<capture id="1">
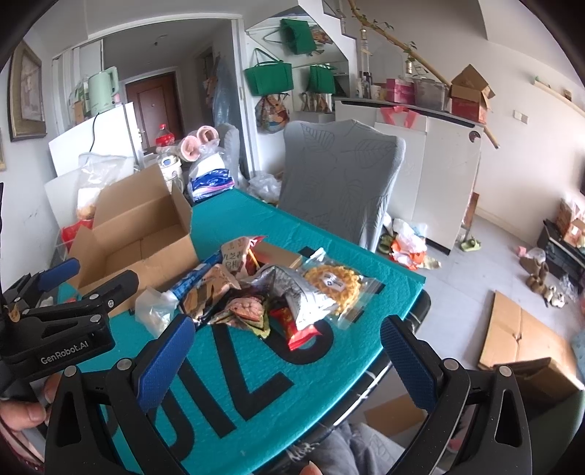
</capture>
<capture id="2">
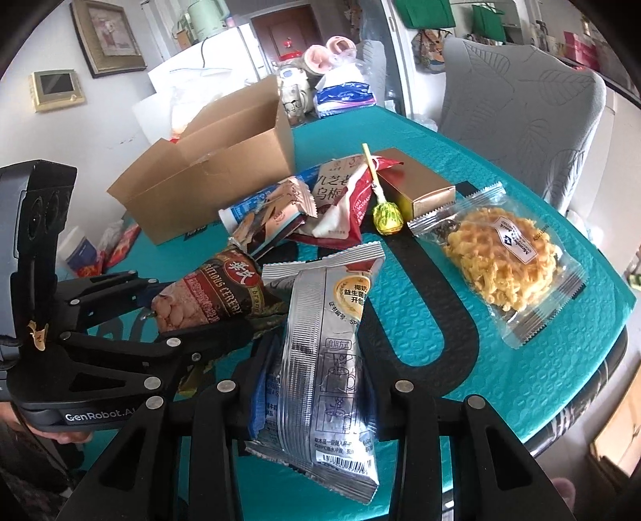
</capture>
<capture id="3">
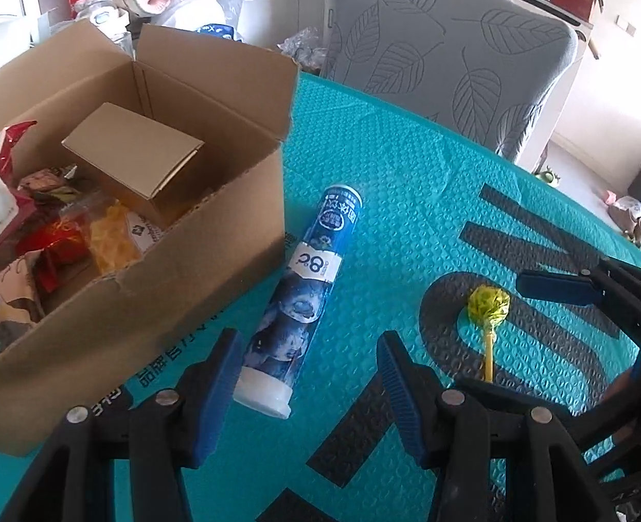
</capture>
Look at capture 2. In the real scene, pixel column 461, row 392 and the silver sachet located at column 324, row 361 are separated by 8.5 cm, point to point.
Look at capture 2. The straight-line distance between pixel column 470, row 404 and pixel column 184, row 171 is 31.1 cm.
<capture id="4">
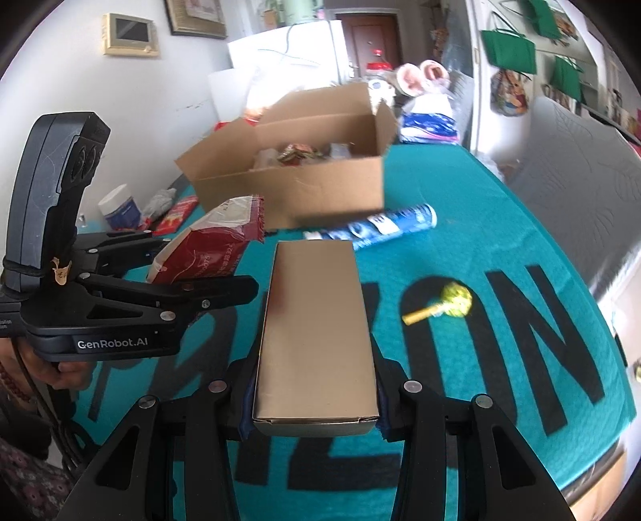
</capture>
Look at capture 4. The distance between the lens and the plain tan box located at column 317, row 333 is 9.6 cm.
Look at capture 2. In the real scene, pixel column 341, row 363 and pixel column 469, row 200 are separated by 17.2 cm, point to point.
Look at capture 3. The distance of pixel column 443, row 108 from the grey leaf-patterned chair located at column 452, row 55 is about 9.7 cm.
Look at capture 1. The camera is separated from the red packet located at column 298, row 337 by 25.9 cm.
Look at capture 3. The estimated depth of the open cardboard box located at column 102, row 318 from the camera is 9.8 cm.
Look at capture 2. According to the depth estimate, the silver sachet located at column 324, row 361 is 9.2 cm from the camera.
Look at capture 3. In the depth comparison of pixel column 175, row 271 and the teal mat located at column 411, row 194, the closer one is pixel column 175, row 271.
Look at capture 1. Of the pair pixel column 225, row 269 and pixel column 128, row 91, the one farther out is pixel column 128, row 91.
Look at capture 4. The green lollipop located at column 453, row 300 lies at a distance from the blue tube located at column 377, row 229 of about 10.4 cm.
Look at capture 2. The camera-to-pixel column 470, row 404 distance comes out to 6.1 cm.
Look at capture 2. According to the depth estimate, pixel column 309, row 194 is 20.2 cm from the camera.
